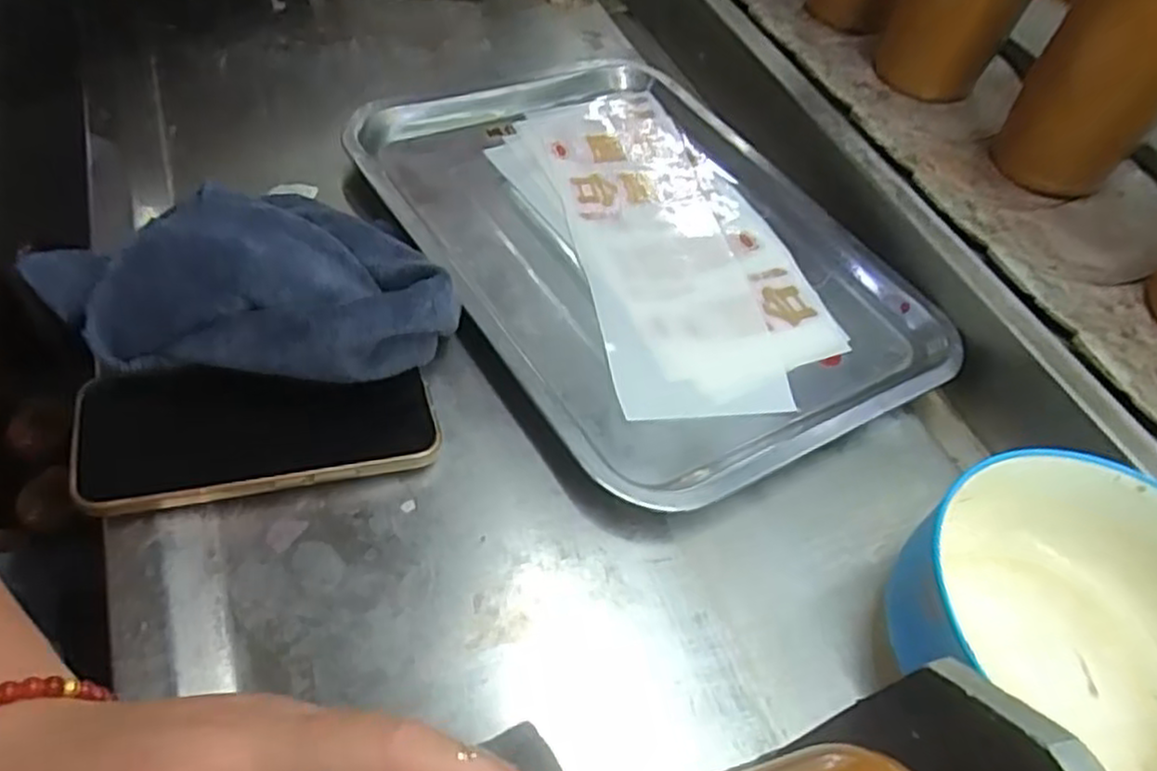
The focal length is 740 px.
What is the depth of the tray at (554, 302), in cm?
45.8
